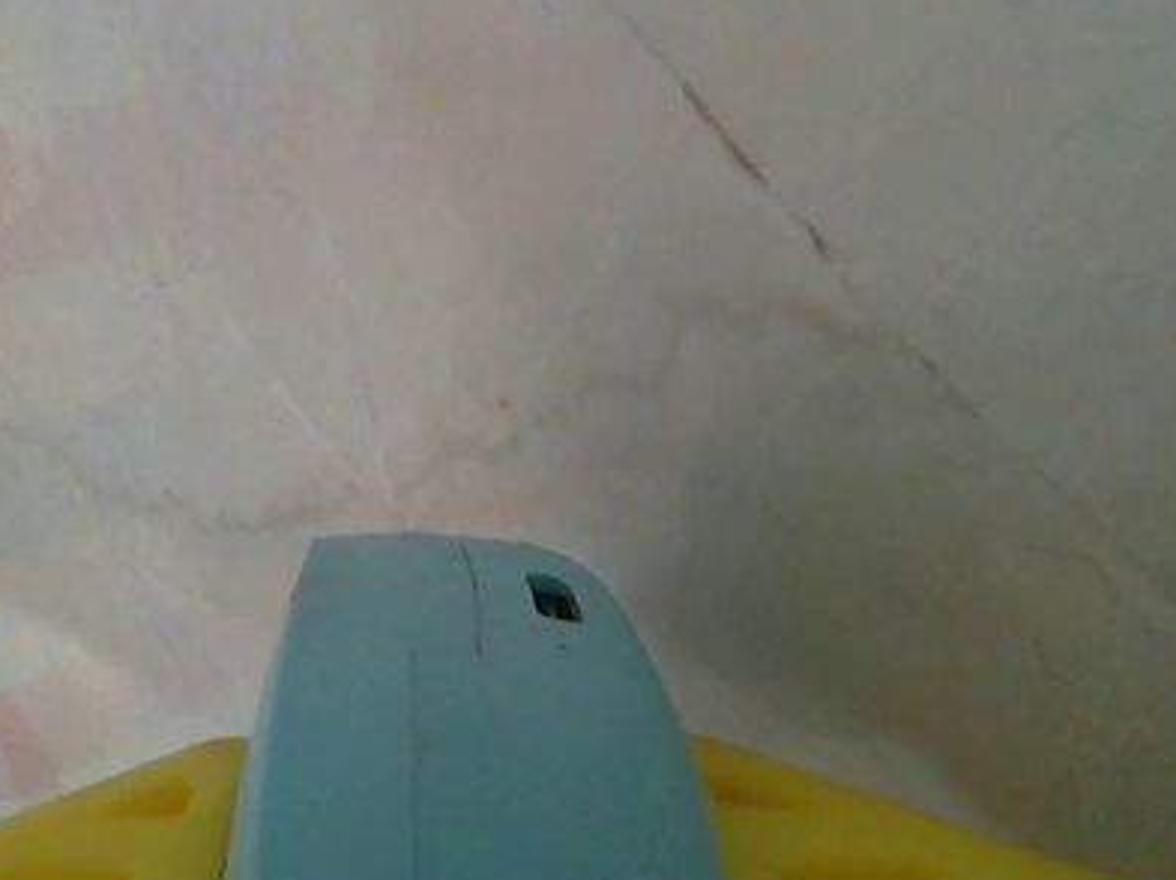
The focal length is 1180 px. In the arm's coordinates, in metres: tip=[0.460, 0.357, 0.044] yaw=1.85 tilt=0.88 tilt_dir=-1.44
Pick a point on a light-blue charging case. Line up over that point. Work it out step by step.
Light-blue charging case: pixel (477, 833)
Going straight down, the gripper lands at: (679, 662)
Error right in the image ~ 0.019 m, after correcting for the viewing angle (in raw pixels, the point is left of the landing spot)
Error up in the image ~ 0.018 m, after correcting for the viewing angle (in raw pixels, the point is below the landing spot)
Image right, in the arm's axes = (cos(yaw), sin(yaw)) = (cos(1.85), sin(1.85)) = (-0.276, 0.961)
Image up, in the arm's axes = (-sin(yaw), cos(yaw)) = (-0.961, -0.276)
Move = error right * image right + error up * image up = 0.019 * (-0.276, 0.961) + 0.018 * (-0.961, -0.276) = (-0.023, 0.013) m
New position = tip + move = (0.460, 0.357) + (-0.023, 0.013) = (0.437, 0.370) m
Distance to move = sqrt((-0.023)**2 + 0.013**2) = 0.026 m
Lined up before the move (within 0.02 m)? 0.026 >= 0.02, so no
